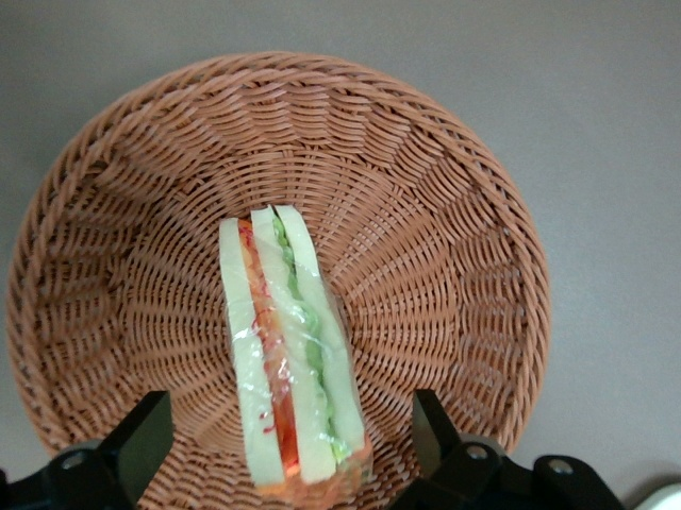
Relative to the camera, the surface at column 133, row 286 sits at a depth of 260 millimeters.
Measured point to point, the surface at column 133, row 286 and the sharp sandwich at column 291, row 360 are 141 millimeters apart.
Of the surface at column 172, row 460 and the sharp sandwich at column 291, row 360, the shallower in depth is the sharp sandwich at column 291, row 360.
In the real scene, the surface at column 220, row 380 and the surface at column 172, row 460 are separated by 58 millimeters, point to point.
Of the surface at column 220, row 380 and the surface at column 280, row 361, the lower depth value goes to the surface at column 280, row 361.
